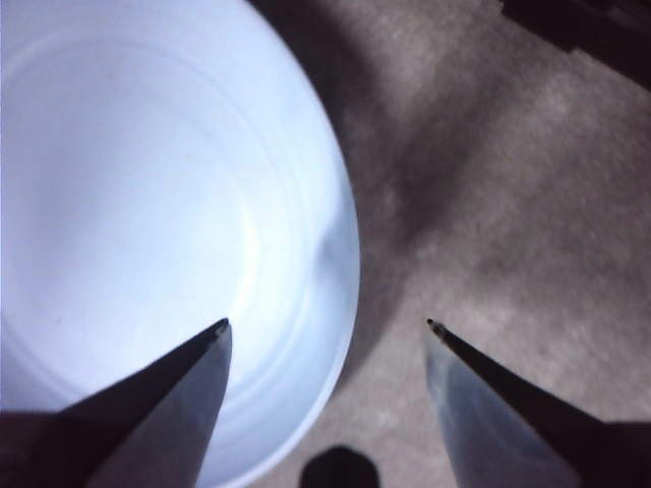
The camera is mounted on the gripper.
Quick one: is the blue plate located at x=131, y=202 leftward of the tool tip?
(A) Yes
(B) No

A

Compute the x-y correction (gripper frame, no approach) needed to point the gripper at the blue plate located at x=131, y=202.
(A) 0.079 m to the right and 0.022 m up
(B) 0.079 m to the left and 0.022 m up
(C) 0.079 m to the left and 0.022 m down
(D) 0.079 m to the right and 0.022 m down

B

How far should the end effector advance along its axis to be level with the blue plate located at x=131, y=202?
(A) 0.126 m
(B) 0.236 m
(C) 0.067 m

C

